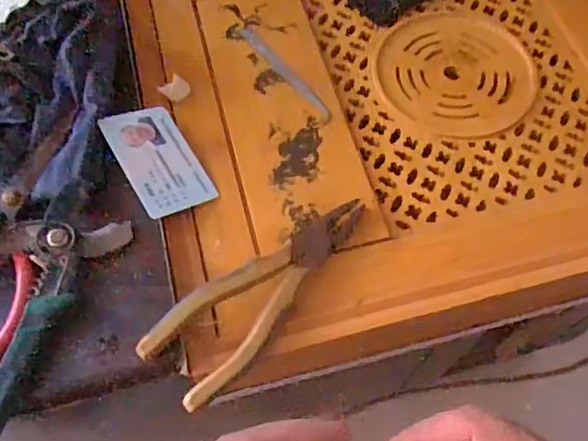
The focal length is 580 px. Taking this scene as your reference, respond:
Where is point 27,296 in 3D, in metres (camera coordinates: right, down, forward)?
(-0.162, 0.046, 0.349)

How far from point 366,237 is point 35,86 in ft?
0.842

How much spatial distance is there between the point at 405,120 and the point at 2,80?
0.296 m

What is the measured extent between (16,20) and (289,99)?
205mm

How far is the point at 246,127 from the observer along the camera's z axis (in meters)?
0.441

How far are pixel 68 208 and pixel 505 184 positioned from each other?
12.06 inches

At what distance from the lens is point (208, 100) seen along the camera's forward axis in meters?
0.452

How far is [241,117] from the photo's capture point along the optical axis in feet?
1.461

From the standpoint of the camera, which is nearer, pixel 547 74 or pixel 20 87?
pixel 20 87

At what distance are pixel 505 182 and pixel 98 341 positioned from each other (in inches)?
11.88

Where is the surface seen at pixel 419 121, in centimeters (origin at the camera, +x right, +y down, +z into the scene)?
(9.8, -7.7, 45.0)

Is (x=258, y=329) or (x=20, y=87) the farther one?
(x=20, y=87)

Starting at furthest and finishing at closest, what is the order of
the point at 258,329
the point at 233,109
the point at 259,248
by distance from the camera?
the point at 233,109, the point at 259,248, the point at 258,329

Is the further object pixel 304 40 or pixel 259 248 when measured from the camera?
pixel 304 40

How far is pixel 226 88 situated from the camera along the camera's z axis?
1.505 ft

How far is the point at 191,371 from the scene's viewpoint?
1.156ft

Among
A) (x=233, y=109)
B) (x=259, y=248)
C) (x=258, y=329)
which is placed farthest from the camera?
(x=233, y=109)

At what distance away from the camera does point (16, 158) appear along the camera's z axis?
39.1cm

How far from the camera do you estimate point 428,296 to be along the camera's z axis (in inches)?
15.53

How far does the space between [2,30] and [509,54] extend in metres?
0.394

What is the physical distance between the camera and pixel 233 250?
0.399m

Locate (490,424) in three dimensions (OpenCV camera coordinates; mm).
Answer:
(65, 67, 189)

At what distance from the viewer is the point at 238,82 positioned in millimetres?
462
